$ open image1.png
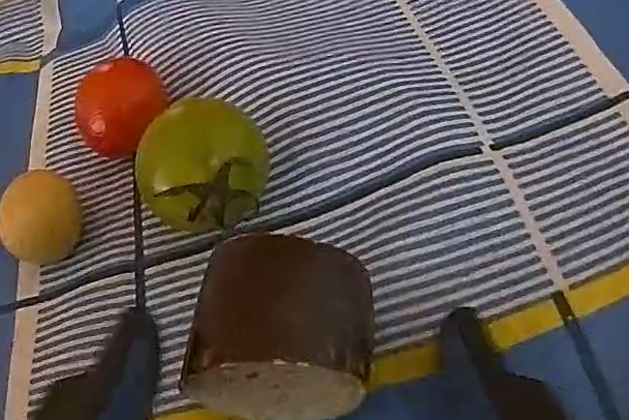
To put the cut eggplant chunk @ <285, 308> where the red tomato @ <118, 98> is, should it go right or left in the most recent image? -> left
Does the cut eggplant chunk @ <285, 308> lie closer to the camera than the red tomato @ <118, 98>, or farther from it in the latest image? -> closer
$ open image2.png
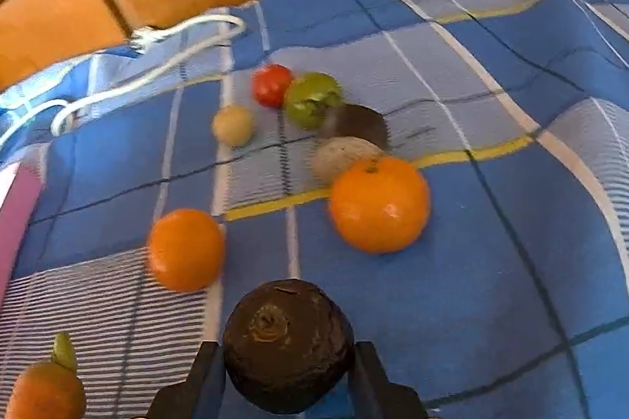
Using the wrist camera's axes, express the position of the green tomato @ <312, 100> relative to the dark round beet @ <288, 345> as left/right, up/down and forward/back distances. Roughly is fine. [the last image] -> 1 inch to the right / 4 inches up / 4 inches forward
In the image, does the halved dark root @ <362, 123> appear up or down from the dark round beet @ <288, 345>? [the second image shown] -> up
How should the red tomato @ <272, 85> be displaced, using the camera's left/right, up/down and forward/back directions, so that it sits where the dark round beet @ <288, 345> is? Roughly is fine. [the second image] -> 0 inches to the right / 5 inches down / 5 inches back
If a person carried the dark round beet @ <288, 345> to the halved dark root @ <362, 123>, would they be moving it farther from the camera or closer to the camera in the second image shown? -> farther
